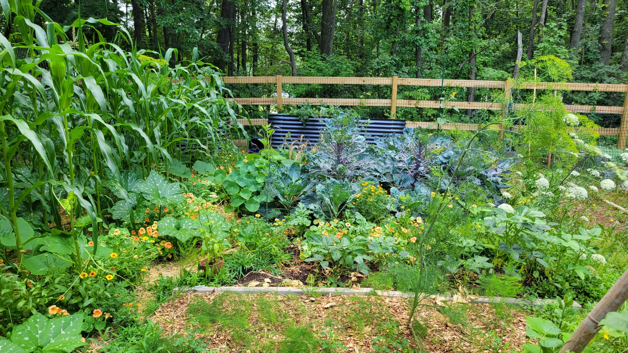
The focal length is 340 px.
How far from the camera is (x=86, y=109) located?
6.42 ft

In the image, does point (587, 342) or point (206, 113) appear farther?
point (206, 113)

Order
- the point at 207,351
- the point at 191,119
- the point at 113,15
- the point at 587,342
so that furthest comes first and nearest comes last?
the point at 113,15, the point at 191,119, the point at 207,351, the point at 587,342

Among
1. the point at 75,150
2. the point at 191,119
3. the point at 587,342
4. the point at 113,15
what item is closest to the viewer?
the point at 587,342

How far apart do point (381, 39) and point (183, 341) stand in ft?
37.9

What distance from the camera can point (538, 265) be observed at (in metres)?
2.23

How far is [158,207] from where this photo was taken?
8.80ft

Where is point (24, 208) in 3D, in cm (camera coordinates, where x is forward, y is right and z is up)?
(218, -187, -21)

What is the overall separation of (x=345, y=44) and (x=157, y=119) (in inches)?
510

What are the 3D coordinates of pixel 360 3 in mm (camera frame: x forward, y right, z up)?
(14195, 1956, 7302)

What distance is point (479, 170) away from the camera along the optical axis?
207 centimetres

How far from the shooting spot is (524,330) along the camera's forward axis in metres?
1.75

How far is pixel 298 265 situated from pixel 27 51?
2718 millimetres

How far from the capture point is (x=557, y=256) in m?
2.21

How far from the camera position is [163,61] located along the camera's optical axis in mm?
3506

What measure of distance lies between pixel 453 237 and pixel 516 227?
1.73 feet

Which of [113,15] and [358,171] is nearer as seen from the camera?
[358,171]

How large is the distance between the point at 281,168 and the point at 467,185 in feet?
5.73

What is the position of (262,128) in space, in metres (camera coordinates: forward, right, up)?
(5.53, -0.84, 0.79)

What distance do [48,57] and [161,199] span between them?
3.64ft

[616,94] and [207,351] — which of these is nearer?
[207,351]

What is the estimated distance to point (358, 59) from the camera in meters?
13.9

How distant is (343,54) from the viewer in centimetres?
1470
